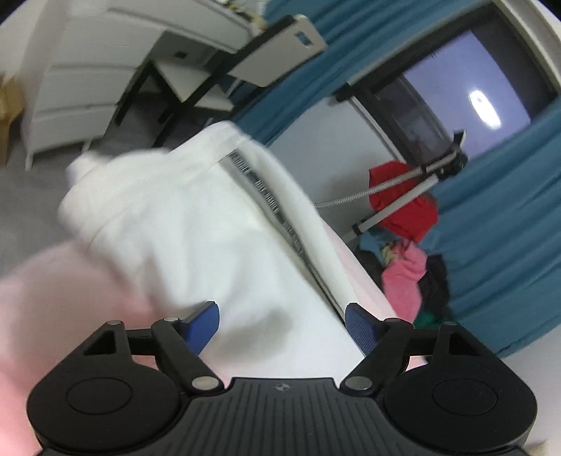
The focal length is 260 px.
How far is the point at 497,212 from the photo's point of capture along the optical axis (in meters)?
1.249

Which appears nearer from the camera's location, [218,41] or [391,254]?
[218,41]

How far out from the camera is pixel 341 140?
1552mm

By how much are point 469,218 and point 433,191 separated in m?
0.335

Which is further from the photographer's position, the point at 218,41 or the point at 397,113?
the point at 397,113

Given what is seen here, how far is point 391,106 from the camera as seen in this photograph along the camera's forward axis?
4.745ft

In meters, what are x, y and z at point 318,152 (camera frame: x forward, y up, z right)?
(1.629, 0.612, 0.238)

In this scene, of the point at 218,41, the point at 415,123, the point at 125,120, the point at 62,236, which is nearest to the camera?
the point at 62,236

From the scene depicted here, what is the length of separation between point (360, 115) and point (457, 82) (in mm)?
763

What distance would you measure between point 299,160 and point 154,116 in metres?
1.004

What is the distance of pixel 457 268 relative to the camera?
1.495 metres

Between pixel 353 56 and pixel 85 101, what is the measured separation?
55.07 inches

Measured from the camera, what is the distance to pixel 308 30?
2.476 feet

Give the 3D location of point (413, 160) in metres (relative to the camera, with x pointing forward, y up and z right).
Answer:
(1.459, 0.541, 0.832)

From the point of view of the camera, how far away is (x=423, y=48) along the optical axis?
1.172 m

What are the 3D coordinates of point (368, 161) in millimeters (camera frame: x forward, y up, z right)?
(1546, 533, 550)

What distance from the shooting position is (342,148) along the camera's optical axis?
156.8 centimetres

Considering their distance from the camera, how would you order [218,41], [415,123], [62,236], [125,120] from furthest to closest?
[415,123]
[125,120]
[218,41]
[62,236]

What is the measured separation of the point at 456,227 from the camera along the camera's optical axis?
139.5 cm

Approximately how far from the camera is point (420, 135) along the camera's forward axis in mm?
1435

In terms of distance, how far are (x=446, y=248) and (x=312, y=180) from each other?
999 millimetres

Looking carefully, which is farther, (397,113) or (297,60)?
(397,113)

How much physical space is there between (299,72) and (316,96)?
0.609 feet
